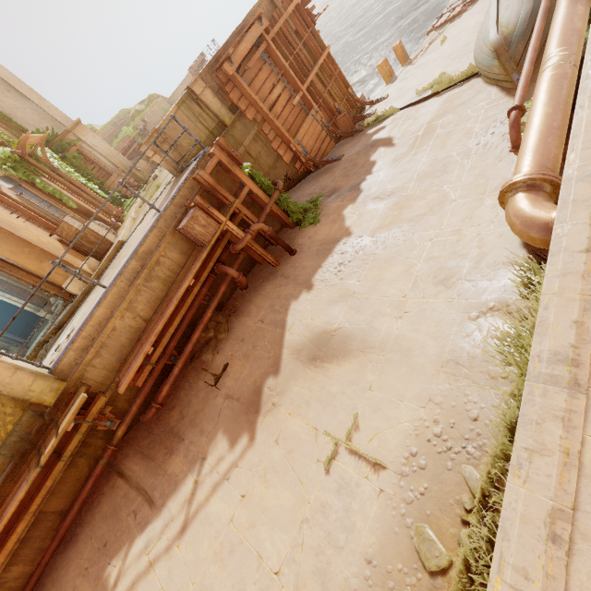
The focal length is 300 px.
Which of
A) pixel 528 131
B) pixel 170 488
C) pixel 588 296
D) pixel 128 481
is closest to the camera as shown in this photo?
pixel 588 296

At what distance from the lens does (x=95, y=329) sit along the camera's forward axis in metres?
5.96

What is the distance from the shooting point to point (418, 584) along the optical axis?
2672 mm

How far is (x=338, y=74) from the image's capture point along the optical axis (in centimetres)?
1246

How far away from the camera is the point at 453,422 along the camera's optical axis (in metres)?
3.32

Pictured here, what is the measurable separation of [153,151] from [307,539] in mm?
9283

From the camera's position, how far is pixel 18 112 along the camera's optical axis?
49.9 feet

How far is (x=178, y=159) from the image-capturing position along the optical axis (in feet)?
28.2

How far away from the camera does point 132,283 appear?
636 cm

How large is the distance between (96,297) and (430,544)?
755cm

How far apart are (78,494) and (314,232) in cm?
770

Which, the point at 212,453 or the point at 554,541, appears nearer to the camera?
the point at 554,541

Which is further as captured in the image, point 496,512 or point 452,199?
point 452,199

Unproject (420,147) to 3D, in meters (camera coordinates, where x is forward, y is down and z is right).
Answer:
(7.88, -3.95, 3.34)

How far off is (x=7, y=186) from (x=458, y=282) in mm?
14626

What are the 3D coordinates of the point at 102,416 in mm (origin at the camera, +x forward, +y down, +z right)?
(5965, 2433, -3905)

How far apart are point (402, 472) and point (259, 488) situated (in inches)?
86.1

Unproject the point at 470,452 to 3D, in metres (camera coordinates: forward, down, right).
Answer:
(3.03, 1.62, 1.80)

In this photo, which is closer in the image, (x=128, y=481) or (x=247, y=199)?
(x=128, y=481)

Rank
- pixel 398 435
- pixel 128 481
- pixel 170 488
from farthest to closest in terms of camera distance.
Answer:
1. pixel 128 481
2. pixel 170 488
3. pixel 398 435

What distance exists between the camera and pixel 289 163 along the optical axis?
11.2 meters

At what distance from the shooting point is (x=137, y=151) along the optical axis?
80.6 feet

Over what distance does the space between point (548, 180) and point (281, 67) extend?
10.1m
